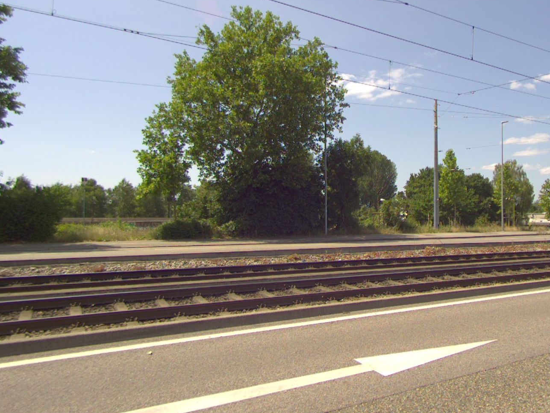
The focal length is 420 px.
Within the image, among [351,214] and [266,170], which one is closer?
[266,170]

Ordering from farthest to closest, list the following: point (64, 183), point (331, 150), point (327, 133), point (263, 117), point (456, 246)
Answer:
1. point (331, 150)
2. point (327, 133)
3. point (263, 117)
4. point (64, 183)
5. point (456, 246)

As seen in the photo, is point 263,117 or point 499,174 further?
point 499,174

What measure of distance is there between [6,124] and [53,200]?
4.15 m

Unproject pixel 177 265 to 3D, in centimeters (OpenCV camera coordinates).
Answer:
(-260, 152, 1160)

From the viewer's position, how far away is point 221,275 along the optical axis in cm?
966

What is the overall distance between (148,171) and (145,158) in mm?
1108

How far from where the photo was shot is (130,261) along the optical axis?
1144 centimetres

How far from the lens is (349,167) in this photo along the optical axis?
32489 mm

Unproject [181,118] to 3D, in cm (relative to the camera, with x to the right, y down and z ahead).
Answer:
(-568, -515, 2627)

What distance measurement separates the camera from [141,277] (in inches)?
363

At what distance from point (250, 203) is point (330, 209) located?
7163 mm

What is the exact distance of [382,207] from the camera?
3652 centimetres

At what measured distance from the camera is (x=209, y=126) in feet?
95.7

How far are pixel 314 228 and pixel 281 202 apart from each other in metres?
3.61

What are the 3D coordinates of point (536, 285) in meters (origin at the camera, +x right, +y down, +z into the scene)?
(5.10, 1.48, 7.85)

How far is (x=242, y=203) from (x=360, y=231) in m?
9.33

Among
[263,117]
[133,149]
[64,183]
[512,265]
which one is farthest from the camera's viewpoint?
[263,117]

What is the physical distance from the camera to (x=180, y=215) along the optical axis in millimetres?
32527

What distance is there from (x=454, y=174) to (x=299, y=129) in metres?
22.2

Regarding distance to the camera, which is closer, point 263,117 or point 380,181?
point 263,117

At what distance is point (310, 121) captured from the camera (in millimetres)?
27125

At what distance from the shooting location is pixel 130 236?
24261mm
